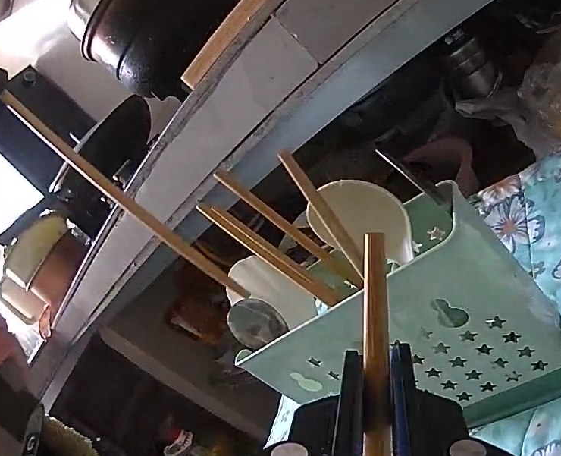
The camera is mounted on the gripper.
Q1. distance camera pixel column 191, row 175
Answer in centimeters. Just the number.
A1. 50.0

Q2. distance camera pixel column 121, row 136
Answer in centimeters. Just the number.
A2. 94.7

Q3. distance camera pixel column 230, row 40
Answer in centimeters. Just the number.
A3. 38.0

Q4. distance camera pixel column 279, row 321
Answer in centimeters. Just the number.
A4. 35.3

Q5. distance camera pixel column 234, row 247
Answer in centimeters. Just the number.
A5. 133.9

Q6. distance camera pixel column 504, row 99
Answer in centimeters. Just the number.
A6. 56.7

